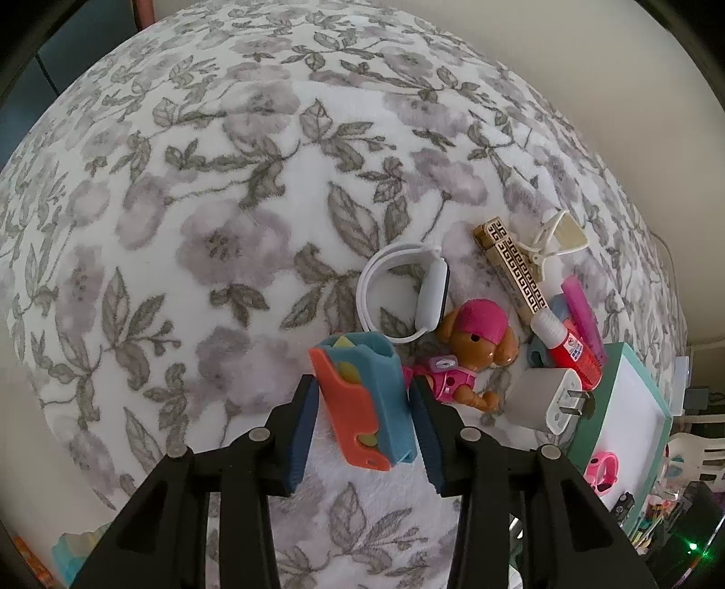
Question: Which is closer to the camera if you compare point (324, 466) and point (414, 86)?
Answer: Between point (324, 466) and point (414, 86), the one more in the foreground is point (324, 466).

Question: Are the camera and point (571, 197) more than 45 cm apart? True or false?
Answer: False

Question: Is the camera more than 8 cm away from point (161, 416)? True or false?
Answer: True

Question: How far does the camera sit from point (331, 222)?
Answer: Along the camera's viewing axis, point (331, 222) is 16.5 cm out.

Question: Give me the range from the camera to point (215, 316).
Answer: The depth at point (215, 316) is 14.3 cm.

Question: Let me know the depth of point (229, 253).
Answer: The camera's distance to point (229, 253) comes out to 15.0 cm.

Question: Quick check: how far is point (161, 416) from point (331, 222)?
Answer: In the real scene, point (161, 416) and point (331, 222) are separated by 15.9 cm, point to point.

